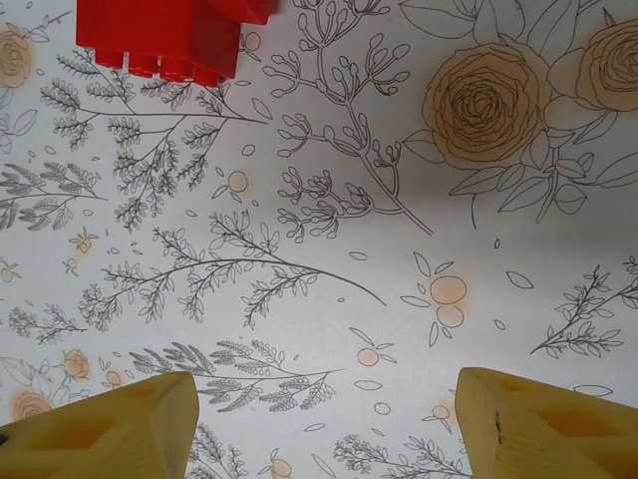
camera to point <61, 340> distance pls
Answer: 8.4 inches from the camera.
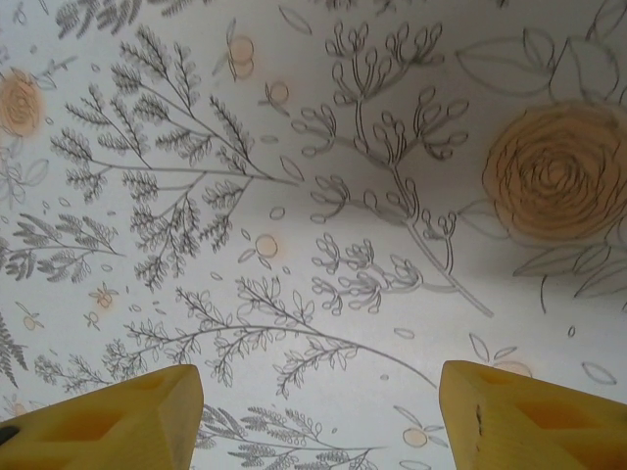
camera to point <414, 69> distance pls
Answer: 4.5 inches from the camera.
